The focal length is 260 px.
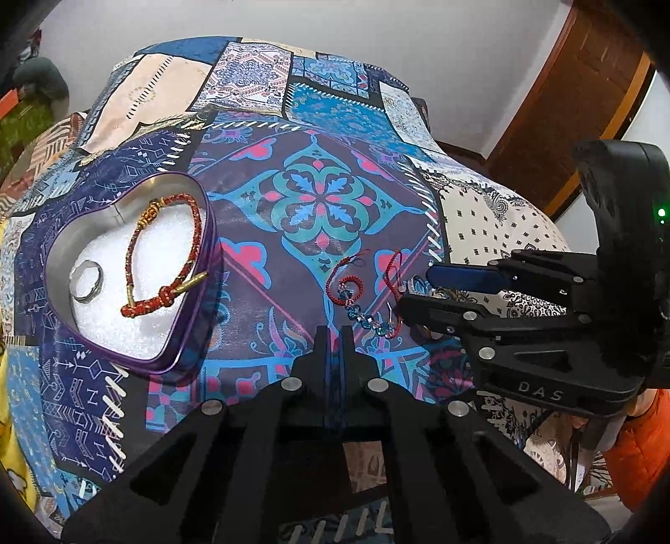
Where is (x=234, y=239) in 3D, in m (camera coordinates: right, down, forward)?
(-0.058, -0.017, 0.139)

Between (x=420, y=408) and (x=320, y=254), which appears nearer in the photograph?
(x=420, y=408)

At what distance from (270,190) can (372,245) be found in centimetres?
7.5

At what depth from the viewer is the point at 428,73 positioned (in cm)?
114.8

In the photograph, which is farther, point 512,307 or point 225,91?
point 225,91

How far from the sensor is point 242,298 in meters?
0.122

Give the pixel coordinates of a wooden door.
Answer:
(586, 105)

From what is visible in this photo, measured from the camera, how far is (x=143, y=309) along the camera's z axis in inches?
2.82

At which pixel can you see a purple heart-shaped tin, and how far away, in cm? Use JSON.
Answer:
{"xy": [189, 335], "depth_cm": 8.4}

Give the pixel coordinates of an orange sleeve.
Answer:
(641, 452)

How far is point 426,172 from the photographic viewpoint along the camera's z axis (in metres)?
0.238

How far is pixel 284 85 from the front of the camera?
409mm

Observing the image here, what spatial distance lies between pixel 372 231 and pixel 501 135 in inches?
86.77

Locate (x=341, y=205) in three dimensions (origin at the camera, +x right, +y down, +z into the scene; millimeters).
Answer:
(4, -43, 167)

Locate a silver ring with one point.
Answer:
[87,279]

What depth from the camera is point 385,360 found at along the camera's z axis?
5.22 inches

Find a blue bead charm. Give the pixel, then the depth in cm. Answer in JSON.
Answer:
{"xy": [364, 316], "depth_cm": 14.2}

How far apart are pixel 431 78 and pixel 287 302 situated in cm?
170.2

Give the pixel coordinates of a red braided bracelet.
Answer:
(168, 251)

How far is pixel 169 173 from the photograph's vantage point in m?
0.109

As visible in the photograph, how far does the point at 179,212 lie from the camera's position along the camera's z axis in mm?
111

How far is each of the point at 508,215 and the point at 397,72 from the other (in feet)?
4.580

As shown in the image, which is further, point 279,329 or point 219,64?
point 219,64
